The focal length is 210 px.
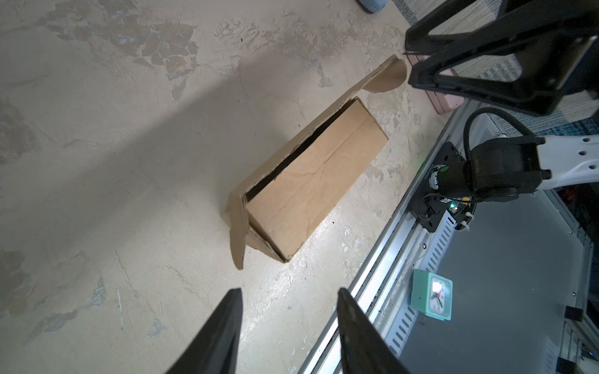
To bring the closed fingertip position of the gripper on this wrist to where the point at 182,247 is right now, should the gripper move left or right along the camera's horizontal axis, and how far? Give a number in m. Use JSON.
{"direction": "left", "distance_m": 0.129}

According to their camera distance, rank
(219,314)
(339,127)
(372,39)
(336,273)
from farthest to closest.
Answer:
(372,39) → (336,273) → (339,127) → (219,314)

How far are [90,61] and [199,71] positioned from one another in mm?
127

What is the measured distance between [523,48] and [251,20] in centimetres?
35.4

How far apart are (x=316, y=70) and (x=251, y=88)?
0.432 ft

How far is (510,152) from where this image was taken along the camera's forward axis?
1.005ft

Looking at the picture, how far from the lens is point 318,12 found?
1.346 ft

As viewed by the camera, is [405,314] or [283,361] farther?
[405,314]

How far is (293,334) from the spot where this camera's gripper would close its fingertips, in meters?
0.243

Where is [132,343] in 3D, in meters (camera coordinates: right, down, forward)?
(-0.169, 0.167, 0.229)

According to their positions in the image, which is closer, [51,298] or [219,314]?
[219,314]

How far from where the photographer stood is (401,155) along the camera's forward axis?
41.9 centimetres

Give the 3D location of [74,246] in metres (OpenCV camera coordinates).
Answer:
(-0.230, 0.067, 0.226)

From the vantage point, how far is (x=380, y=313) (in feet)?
1.115

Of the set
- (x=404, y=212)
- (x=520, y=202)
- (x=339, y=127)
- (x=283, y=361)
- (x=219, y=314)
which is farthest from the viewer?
(x=520, y=202)

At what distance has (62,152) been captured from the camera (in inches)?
9.33

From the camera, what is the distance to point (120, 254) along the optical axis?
23.9 cm

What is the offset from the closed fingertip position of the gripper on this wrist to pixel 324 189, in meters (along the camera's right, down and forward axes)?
(0.031, -0.044, 0.076)

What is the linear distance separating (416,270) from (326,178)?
0.311m

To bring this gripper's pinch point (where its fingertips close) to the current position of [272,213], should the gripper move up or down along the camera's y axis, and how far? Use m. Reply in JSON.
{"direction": "up", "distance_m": 0.030}

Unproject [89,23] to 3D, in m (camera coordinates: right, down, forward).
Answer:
(-0.255, -0.189, 0.269)

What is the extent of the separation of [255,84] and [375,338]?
0.339m

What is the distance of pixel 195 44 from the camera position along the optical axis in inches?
12.31

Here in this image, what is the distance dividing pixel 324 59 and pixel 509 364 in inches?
25.99

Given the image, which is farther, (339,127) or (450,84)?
(339,127)

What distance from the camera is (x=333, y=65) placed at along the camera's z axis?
399mm

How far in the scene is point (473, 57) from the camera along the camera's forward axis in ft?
0.410
